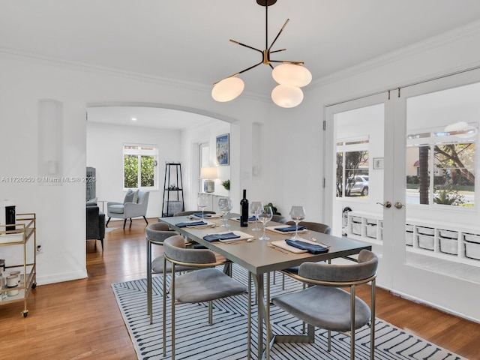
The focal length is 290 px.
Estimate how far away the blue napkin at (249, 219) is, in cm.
276.4
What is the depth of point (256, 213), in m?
2.201
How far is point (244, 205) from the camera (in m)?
2.412
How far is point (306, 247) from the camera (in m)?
1.701
